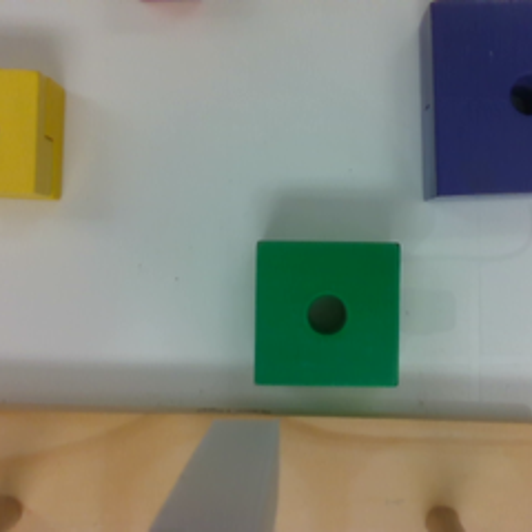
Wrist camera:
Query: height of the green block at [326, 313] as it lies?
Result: 30 millimetres
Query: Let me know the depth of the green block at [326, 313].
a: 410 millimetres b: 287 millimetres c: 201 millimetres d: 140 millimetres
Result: b: 287 millimetres
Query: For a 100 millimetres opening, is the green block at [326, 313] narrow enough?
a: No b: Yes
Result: b: Yes
